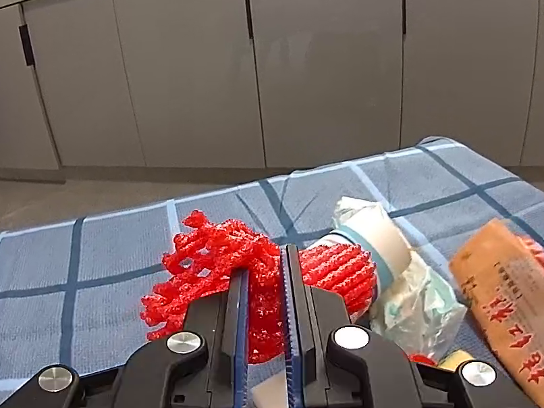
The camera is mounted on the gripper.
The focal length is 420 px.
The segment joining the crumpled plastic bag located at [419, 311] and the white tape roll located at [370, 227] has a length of 6.3 cm.
